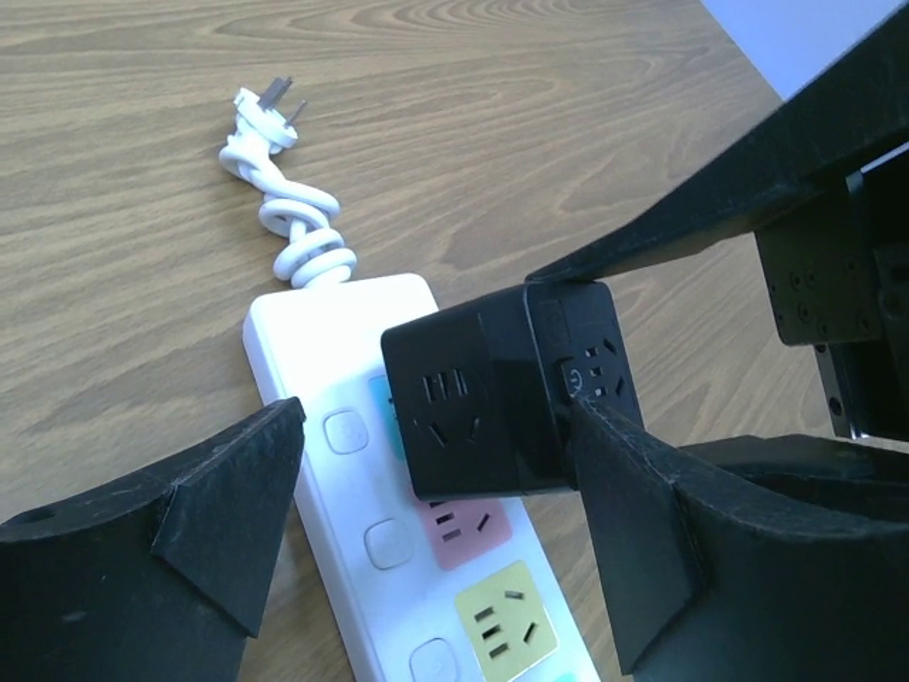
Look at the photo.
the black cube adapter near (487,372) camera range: 16.3 cm.
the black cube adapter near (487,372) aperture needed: 7.7 cm.
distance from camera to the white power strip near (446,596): 19.2 cm.
